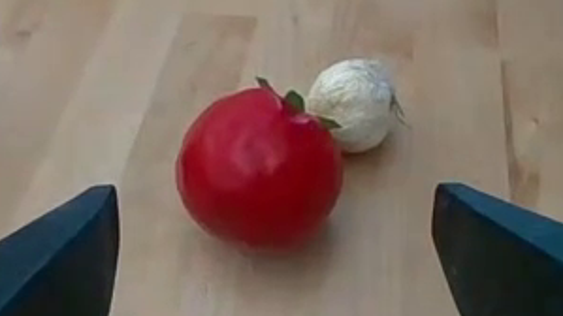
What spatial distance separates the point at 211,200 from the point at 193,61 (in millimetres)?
131

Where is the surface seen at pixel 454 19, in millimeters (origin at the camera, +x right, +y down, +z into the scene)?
(101, -82, 368)

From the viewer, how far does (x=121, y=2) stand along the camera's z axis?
15.19 inches

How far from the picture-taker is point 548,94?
0.333m

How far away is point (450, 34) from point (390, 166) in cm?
10.2

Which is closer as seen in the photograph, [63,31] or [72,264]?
[72,264]

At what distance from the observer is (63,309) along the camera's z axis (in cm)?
8.0

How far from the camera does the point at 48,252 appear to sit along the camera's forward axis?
7.6 cm

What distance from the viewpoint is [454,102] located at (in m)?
0.331

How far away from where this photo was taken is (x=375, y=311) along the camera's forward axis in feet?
0.875

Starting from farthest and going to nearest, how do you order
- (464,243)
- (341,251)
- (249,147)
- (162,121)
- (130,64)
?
(130,64) > (162,121) > (341,251) > (249,147) > (464,243)

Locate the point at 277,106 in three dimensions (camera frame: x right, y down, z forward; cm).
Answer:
(-0.2, -2.2, 25.3)

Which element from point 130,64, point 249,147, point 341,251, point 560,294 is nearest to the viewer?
point 560,294

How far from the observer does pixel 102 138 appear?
32.2 cm

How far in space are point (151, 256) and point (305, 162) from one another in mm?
90

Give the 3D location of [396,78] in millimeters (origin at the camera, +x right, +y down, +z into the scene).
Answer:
(62, -45, 342)

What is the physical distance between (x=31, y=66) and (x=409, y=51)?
0.224 meters

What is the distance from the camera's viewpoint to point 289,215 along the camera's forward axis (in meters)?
0.247

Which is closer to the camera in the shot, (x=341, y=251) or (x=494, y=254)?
(x=494, y=254)

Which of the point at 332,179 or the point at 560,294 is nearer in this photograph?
the point at 560,294

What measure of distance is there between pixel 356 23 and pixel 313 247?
0.494 ft

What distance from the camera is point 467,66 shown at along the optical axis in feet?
1.136

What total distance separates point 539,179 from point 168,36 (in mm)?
217
